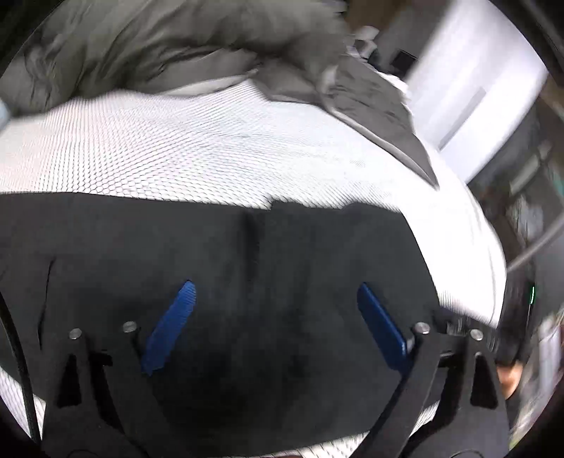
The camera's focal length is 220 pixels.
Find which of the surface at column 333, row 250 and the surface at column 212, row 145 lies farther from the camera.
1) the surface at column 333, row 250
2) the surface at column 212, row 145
2) the surface at column 212, row 145

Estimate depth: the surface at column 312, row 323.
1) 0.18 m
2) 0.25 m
1) 0.18 m

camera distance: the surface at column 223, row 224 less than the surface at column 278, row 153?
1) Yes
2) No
1) Yes

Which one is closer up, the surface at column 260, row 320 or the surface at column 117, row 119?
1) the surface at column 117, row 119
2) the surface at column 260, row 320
2) the surface at column 260, row 320

